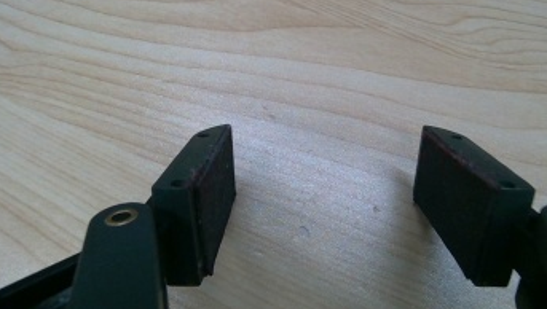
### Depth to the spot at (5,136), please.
124 millimeters

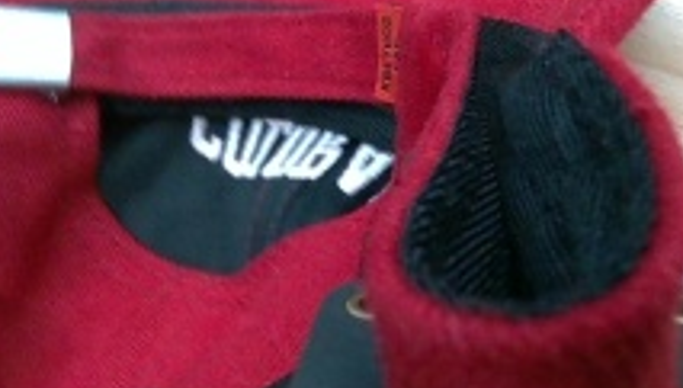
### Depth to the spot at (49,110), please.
187 millimeters

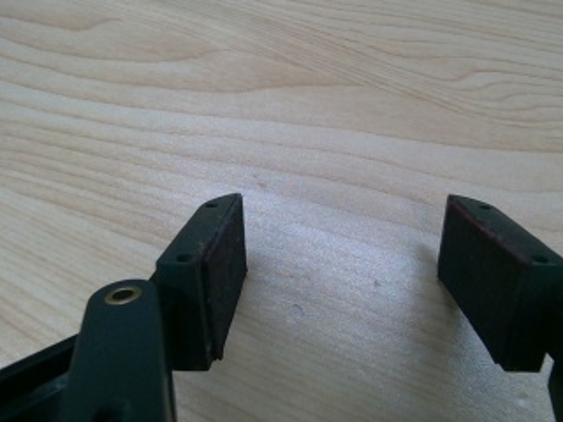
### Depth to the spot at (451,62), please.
148 millimeters

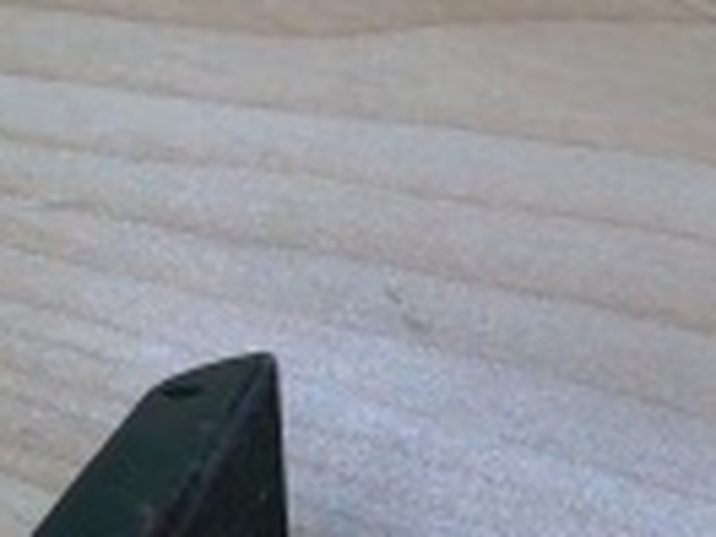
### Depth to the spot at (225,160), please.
138 millimeters

